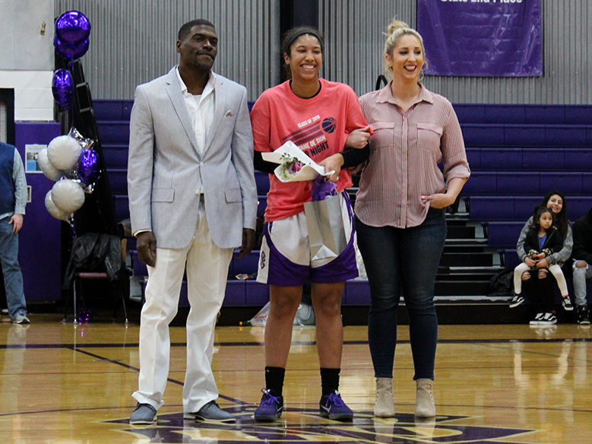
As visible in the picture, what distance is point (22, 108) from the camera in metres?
17.9

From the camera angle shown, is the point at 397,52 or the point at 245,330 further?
the point at 245,330

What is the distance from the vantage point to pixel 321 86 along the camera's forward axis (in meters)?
7.05

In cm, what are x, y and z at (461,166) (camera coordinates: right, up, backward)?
(60, 20, -720)

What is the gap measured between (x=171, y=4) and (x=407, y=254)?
1423cm

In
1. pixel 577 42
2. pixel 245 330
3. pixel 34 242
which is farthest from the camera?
pixel 577 42

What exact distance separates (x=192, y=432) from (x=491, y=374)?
11.0ft

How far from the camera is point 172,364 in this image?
33.6 ft

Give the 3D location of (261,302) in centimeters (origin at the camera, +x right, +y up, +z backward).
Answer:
(-27, -62, -1527)

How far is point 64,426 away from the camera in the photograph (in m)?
6.47

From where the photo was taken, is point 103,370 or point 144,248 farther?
point 103,370

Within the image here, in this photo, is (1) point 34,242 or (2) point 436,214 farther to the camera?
(1) point 34,242

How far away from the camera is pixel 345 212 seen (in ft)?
23.0

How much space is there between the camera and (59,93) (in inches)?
628

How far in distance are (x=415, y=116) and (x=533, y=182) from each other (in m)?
12.2

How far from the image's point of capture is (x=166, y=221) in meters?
6.66

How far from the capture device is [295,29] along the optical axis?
23.3 ft

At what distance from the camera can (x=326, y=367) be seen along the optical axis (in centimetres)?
700

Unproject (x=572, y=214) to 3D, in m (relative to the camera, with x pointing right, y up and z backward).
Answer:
(2.55, 0.07, -18.22)

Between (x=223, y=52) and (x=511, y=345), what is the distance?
9.59m

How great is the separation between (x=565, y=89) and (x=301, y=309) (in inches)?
334

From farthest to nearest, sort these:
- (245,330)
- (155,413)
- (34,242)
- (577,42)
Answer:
1. (577,42)
2. (34,242)
3. (245,330)
4. (155,413)

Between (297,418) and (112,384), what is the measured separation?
1.97 m
